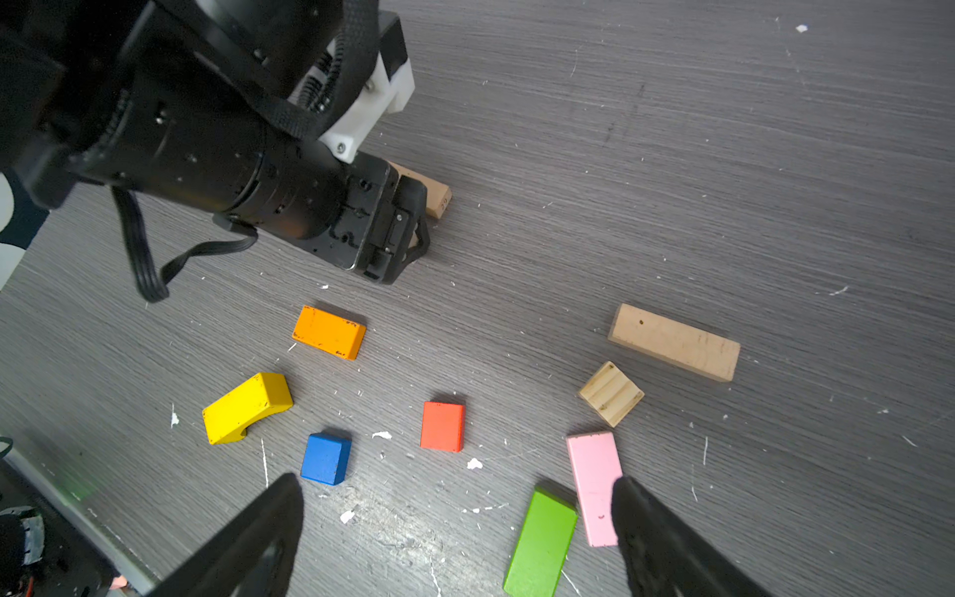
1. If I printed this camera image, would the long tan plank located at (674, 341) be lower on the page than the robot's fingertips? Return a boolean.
False.
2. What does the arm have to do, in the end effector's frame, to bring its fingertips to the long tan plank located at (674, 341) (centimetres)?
The fingertips will meet the long tan plank located at (674, 341) after a gripper-frame move of 14.8 centimetres right, 3.7 centimetres down and 12.5 centimetres forward.
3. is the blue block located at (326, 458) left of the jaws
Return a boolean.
true
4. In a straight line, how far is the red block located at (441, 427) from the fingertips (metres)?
I'd put it at 0.151 metres.
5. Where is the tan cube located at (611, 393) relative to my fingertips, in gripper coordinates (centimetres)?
In the tool frame, the offset from the fingertips to the tan cube located at (611, 393) is 10.5 centimetres right, 6.6 centimetres down and 11.1 centimetres forward.
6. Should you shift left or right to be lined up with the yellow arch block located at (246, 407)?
Left.
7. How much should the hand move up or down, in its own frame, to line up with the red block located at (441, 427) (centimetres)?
The up/down offset of the red block located at (441, 427) from the tool axis, in the gripper's own frame, is 9.7 centimetres down.
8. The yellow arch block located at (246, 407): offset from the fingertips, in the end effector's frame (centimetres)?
Move the gripper 16.1 centimetres left, 10.0 centimetres down and 13.8 centimetres forward.
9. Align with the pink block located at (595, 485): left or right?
Looks like right.
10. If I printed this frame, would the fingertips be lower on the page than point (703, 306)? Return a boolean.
True.
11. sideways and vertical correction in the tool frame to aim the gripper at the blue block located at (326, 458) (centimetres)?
Aligning the claw with the blue block located at (326, 458) in the end effector's frame takes 9.6 centimetres left and 12.5 centimetres down.
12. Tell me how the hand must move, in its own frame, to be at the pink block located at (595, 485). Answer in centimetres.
In the end effector's own frame, reaching the pink block located at (595, 485) takes a move of 8.9 centimetres right, 10.7 centimetres down and 7.7 centimetres forward.
